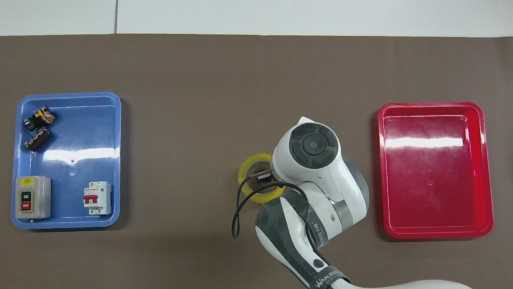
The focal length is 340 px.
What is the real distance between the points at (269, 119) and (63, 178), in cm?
53.7
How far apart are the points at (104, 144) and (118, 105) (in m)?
0.104
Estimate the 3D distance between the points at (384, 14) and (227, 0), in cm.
42.4
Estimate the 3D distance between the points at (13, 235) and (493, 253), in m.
1.184
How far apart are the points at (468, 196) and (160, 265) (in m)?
0.779
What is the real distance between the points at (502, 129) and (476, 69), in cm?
16.9
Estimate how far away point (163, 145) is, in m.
0.873
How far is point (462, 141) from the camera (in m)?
0.861
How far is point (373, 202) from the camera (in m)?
0.850
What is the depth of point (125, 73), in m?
0.886
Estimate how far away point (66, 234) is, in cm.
84.1
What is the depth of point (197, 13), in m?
0.910
